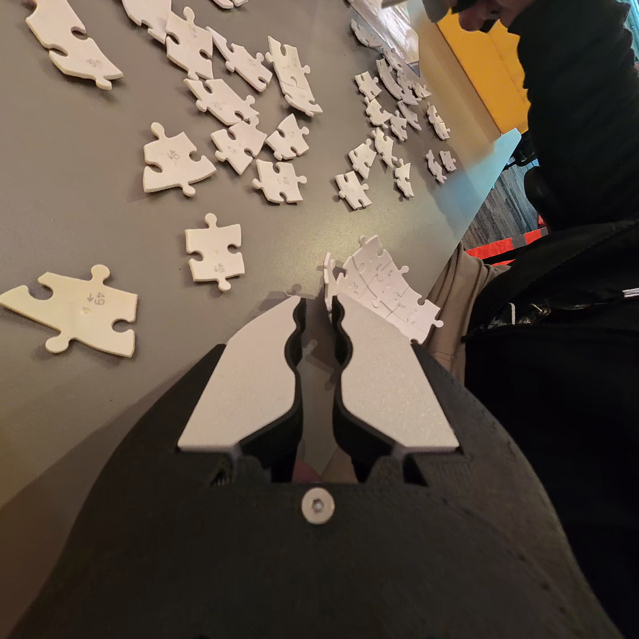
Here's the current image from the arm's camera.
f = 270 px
> Which one is more distant from the lens: pixel x=403, y=187 or pixel x=608, y=560? Reply in plain English.
Given pixel x=403, y=187 and pixel x=608, y=560, the farther one from the lens is pixel x=403, y=187.
> Which one is more distant from the lens: pixel x=79, y=271 or pixel x=454, y=257? Reply in plain English.
Given pixel x=79, y=271 and pixel x=454, y=257, the farther one from the lens is pixel x=454, y=257.
> Would pixel x=98, y=198 be more than 6 centimetres from the camera in this shot? (yes/no)
yes
> Camera distance of pixel x=197, y=335 in cm? Reply in plain English.
From the viewpoint of this photo, pixel x=197, y=335 is 12.2 centimetres away.
> i need the depth for pixel x=214, y=335
Give it in cm. Reply in plain English.
Pixel x=214, y=335 has a depth from the camera of 12.6 centimetres.
> what's the real distance pixel x=454, y=257 to pixel x=214, y=335
Give it in cm. Reply in plain English.
Between pixel x=454, y=257 and pixel x=214, y=335, the distance is 34.5 centimetres.
